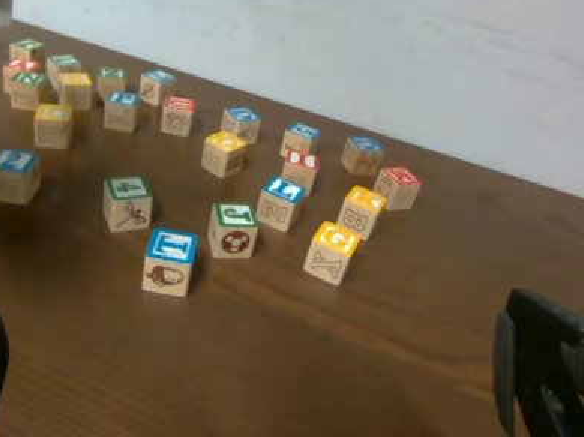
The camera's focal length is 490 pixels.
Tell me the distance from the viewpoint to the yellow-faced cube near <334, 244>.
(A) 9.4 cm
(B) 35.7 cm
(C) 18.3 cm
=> (B)
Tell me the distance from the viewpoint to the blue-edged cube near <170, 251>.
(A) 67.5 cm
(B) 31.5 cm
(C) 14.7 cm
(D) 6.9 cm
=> (B)
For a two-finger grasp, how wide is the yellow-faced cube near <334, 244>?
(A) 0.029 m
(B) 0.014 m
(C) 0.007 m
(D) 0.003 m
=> (A)
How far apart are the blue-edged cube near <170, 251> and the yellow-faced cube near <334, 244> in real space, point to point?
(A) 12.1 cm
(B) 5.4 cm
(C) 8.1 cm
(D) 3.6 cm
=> (A)
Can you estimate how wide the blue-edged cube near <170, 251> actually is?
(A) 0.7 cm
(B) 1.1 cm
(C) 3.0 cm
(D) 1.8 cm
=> (C)
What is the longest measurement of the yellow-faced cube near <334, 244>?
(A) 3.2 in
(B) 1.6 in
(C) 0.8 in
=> (B)
